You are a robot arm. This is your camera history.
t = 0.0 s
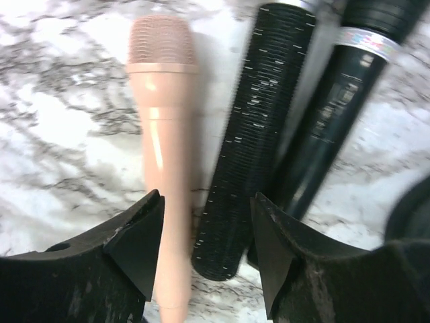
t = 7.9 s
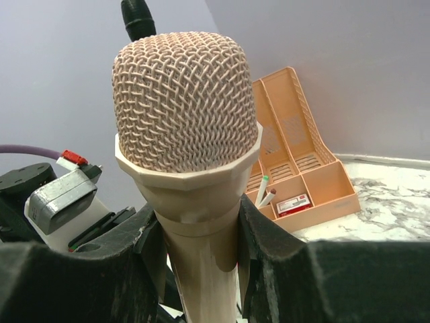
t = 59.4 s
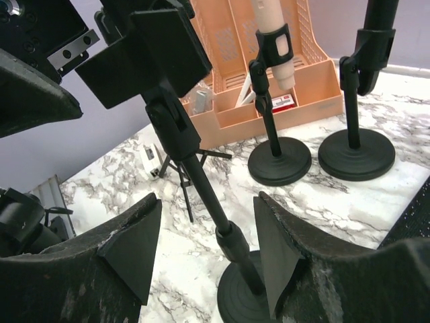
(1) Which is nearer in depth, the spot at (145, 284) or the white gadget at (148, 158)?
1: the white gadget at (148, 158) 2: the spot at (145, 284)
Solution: 2: the spot at (145, 284)
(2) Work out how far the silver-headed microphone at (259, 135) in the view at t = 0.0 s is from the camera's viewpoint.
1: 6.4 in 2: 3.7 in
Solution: 1: 6.4 in
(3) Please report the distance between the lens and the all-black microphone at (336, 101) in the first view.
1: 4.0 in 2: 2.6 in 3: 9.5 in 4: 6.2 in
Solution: 4: 6.2 in
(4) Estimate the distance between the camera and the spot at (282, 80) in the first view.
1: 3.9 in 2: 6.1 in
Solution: 2: 6.1 in
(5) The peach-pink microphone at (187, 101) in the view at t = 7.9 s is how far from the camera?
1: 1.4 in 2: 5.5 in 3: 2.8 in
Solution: 3: 2.8 in
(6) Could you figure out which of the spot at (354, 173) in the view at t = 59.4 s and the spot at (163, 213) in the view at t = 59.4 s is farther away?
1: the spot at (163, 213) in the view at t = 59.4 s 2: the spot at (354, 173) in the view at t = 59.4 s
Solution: 1: the spot at (163, 213) in the view at t = 59.4 s
